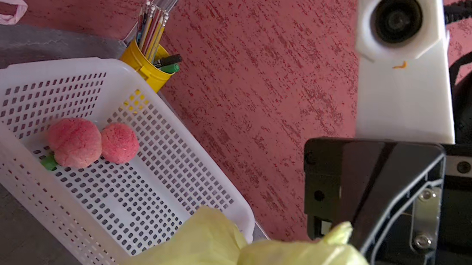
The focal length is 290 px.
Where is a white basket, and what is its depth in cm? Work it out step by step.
Pixel: (110, 209)
Edges: (40, 222), (168, 108)
Apparent size = √((168 - 40)² + (222 - 108)²) = 171 px
Real size ≈ 24.6 cm
Distance from the camera = focal length · real size / apparent size = 290 · 24.6 / 171 = 41.7 cm
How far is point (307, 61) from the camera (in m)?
0.684
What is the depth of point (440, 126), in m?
0.150
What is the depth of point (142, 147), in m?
0.513
